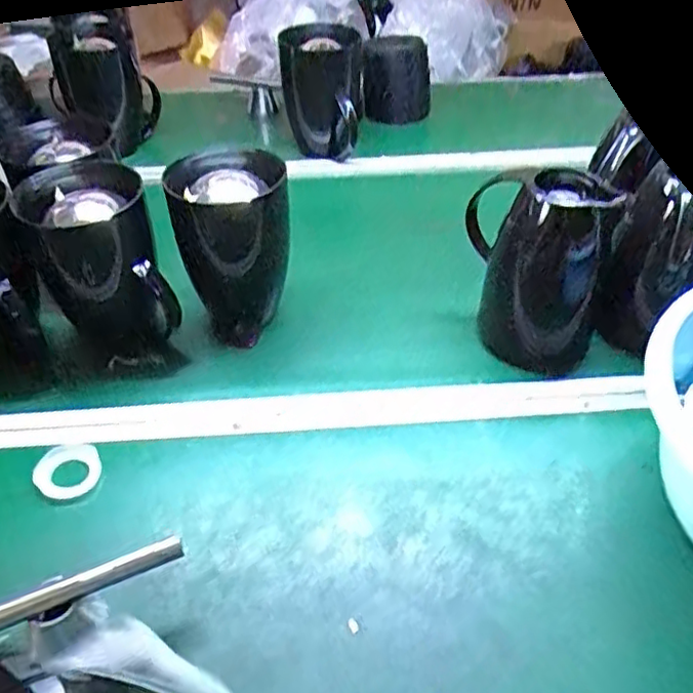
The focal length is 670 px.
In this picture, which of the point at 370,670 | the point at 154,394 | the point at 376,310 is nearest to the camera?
the point at 370,670

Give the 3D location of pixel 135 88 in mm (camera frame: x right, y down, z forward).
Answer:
(-333, -408, 1059)

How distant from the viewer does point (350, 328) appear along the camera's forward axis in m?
0.802

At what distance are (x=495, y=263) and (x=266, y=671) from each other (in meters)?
0.463

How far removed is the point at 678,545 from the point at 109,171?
0.679m

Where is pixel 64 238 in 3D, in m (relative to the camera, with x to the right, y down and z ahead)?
(-0.284, -0.109, 0.672)

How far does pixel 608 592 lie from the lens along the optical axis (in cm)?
55.2

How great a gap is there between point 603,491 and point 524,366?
0.188 metres

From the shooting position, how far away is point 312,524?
1.964 ft

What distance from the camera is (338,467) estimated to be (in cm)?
65.2

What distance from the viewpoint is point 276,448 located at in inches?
26.48

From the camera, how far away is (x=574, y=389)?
2.384ft

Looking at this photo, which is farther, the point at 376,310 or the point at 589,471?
the point at 376,310

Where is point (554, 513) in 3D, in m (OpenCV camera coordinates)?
(0.189, 0.152, 0.609)

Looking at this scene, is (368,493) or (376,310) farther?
(376,310)

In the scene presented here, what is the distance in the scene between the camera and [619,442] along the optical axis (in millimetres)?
668

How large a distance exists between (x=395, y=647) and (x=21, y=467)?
422mm

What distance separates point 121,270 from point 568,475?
0.521m

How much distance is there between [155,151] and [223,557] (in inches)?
32.07

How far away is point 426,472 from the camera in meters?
0.635

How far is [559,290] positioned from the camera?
71.3cm

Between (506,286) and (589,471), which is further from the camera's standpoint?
(506,286)

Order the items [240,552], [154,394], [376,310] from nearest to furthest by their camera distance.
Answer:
[240,552] < [154,394] < [376,310]
